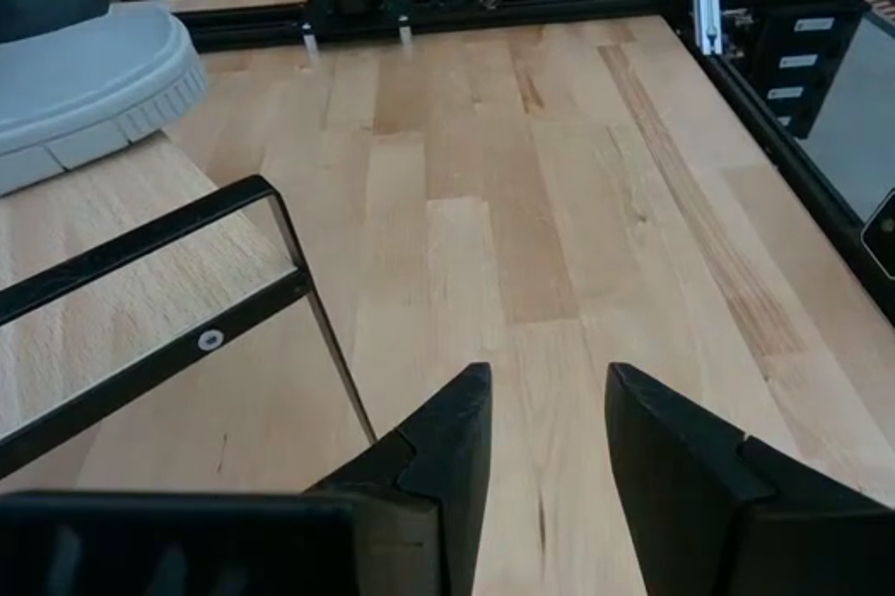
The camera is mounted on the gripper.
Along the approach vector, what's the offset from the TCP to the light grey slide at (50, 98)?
12.5 cm
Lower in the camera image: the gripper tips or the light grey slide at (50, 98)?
the gripper tips
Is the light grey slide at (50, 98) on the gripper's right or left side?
left
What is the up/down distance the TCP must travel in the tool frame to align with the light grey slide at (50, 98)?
up 5.5 cm
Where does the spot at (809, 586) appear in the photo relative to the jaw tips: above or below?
below
